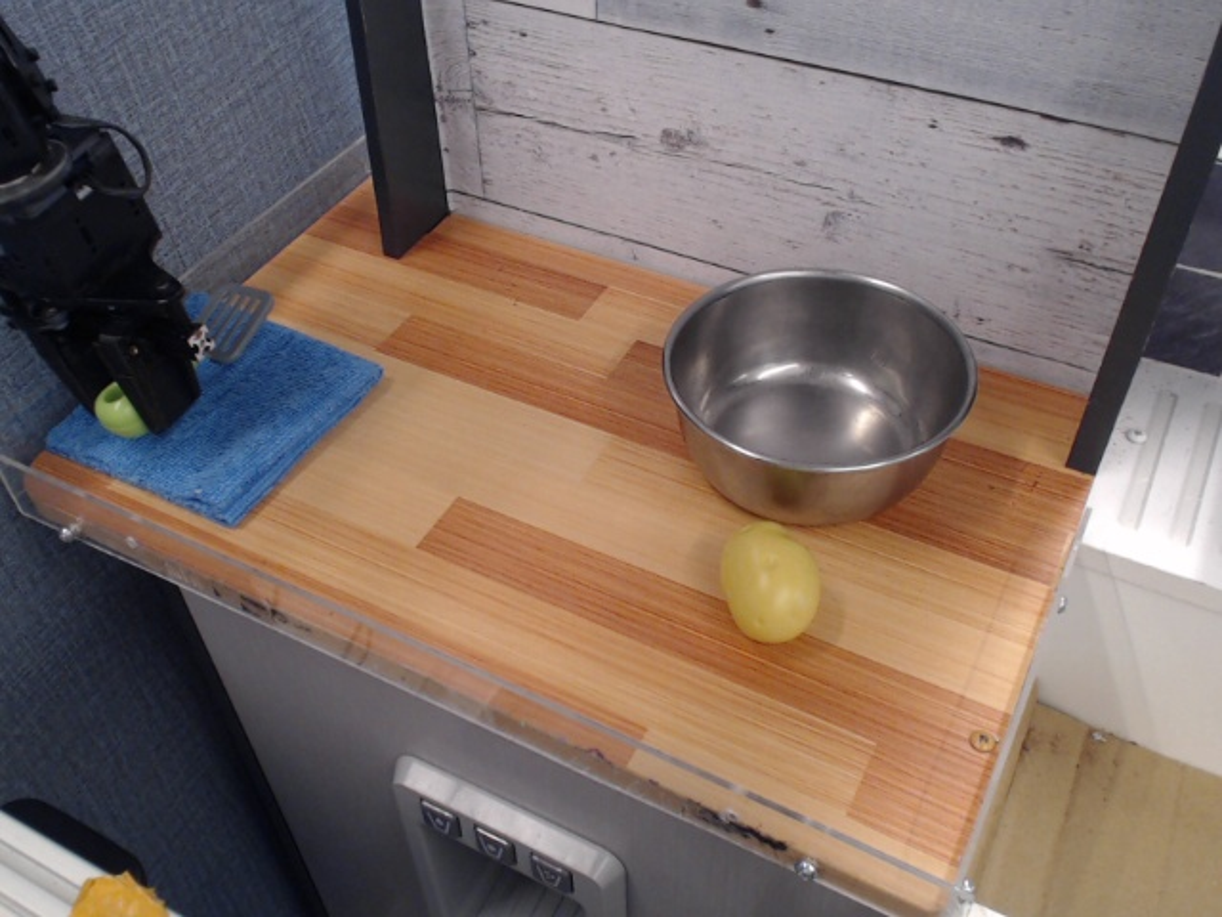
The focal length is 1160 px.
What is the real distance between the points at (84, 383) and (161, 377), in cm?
3.4
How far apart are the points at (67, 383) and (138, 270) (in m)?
0.067
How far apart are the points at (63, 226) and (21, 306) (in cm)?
6.9
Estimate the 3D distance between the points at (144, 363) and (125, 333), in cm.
1.4
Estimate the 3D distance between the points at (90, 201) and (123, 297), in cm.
3.6
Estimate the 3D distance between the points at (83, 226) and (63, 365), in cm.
6.4
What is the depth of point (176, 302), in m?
0.417
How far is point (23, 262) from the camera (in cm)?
41.9
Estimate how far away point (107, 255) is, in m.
0.428
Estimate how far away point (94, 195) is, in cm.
41.8
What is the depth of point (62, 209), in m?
0.407
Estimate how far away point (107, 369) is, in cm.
47.2
